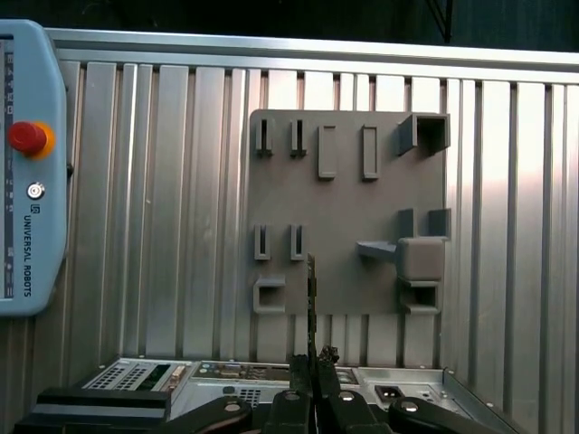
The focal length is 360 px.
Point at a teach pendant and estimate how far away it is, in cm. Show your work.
Pixel: (28, 172)
Opposite edges: (33, 22), (33, 314)
Span in pixels = 314 − 22 = 292 px
Actual span ≈ 28.7 cm
Distance = focal length × actual span ÷ span in pixels = 360 × 28.7 ÷ 292 = 35.4 cm
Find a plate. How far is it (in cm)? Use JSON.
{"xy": [345, 208], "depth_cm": 38.0}
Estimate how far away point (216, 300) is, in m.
0.381
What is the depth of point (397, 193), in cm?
38.2
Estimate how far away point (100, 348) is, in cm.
37.7
